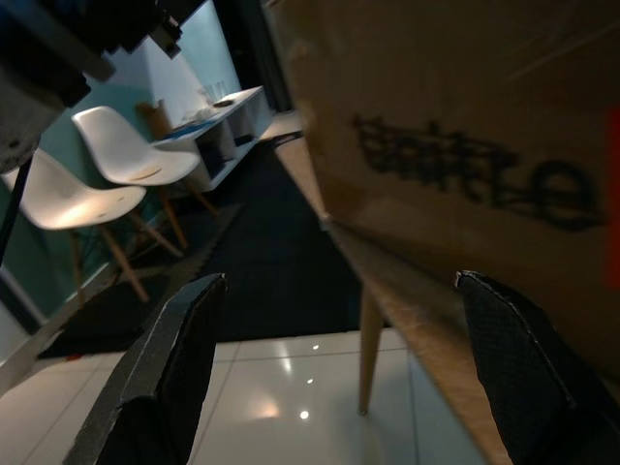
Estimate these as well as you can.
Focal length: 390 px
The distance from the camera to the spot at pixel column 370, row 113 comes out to 247 mm.
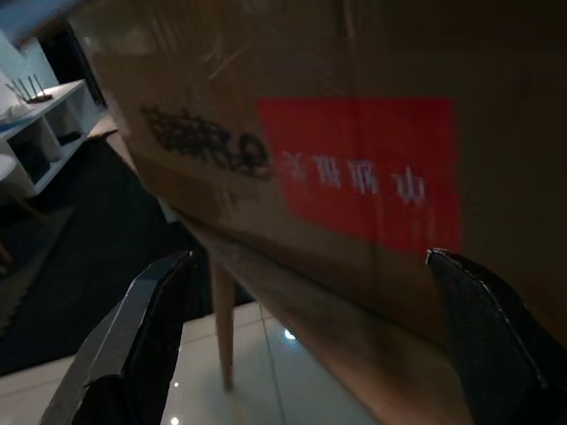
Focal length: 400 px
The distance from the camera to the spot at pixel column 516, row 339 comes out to 72 mm.
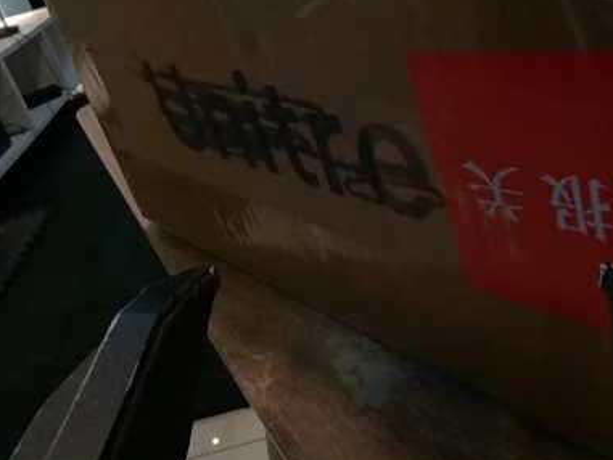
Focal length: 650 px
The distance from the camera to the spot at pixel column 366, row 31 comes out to 165 mm.
